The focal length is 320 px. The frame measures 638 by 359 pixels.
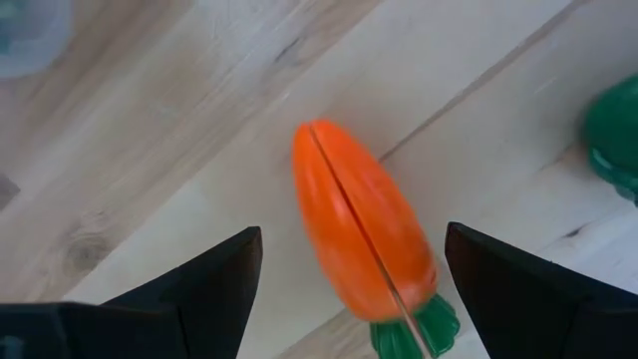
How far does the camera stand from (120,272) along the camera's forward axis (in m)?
0.144

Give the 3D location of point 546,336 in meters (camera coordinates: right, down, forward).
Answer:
(0.045, 0.031, 0.064)

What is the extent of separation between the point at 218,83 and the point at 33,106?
0.243ft

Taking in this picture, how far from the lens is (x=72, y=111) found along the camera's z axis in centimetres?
12.4

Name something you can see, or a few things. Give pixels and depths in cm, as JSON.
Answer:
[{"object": "orange carrot", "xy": [359, 229], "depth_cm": 9.8}]

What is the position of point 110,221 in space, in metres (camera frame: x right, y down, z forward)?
(-0.091, 0.017, 0.137)

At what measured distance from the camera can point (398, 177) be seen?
127 mm

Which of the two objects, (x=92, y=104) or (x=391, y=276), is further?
(x=92, y=104)

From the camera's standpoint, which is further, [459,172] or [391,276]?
[459,172]

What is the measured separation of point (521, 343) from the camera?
0.234ft

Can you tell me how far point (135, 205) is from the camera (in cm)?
13.4

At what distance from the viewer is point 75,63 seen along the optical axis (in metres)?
0.119

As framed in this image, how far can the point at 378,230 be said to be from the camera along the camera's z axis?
9.8 centimetres

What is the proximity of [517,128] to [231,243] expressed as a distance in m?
0.110

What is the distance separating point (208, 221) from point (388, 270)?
0.078 meters

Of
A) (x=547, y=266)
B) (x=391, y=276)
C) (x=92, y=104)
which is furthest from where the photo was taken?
(x=92, y=104)

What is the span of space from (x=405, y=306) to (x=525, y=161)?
7.4 cm

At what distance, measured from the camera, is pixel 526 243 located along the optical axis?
0.437 feet
